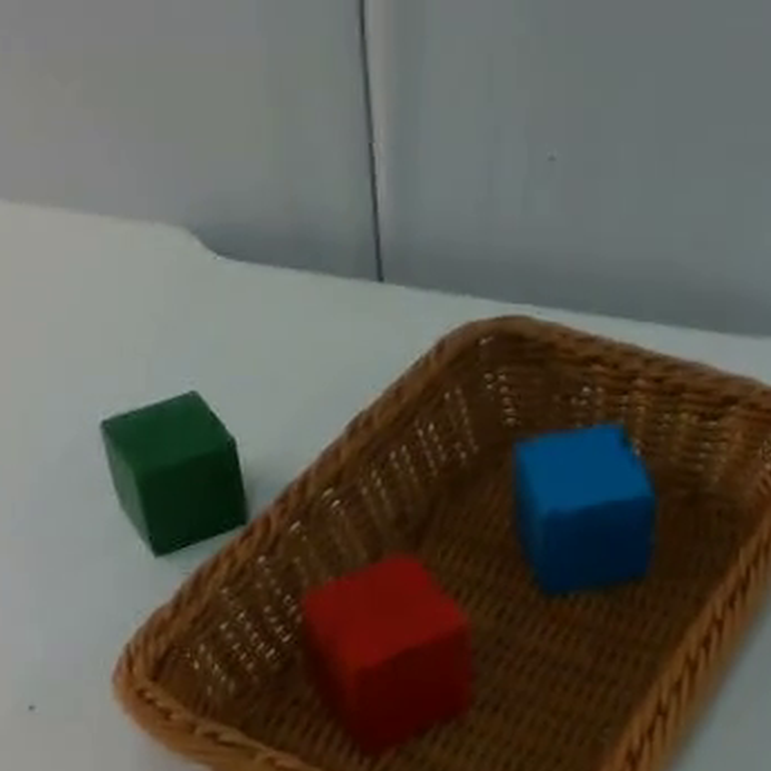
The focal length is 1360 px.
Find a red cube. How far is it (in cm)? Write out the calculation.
Position in the image: (389, 638)
Edge pixels: (356, 573), (426, 730)
Size in the image = √((426 − 356)² + (730 − 573)²) = 172 px
Physical size ≈ 6.8 cm
Distance = focal length × physical size ÷ size in the image = 1360 × 6.8 ÷ 172 = 53.8 cm
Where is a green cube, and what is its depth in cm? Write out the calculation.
Position in the image: (170, 448)
Edge pixels: (156, 405), (198, 539)
Size in the image = √((198 − 156)² + (539 − 405)²) = 140 px
Physical size ≈ 6.5 cm
Distance = focal length × physical size ÷ size in the image = 1360 × 6.5 ÷ 140 = 63.1 cm
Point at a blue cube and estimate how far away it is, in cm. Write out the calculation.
Position in the image: (582, 481)
Edge pixels: (572, 432), (597, 586)
Size in the image = √((597 − 572)² + (586 − 432)²) = 156 px
Physical size ≈ 6.8 cm
Distance = focal length × physical size ÷ size in the image = 1360 × 6.8 ÷ 156 = 59.3 cm
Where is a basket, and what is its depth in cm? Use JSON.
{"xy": [593, 680], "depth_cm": 55.7}
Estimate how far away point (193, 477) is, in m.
0.62
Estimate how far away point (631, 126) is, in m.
0.74
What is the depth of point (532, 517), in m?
0.57
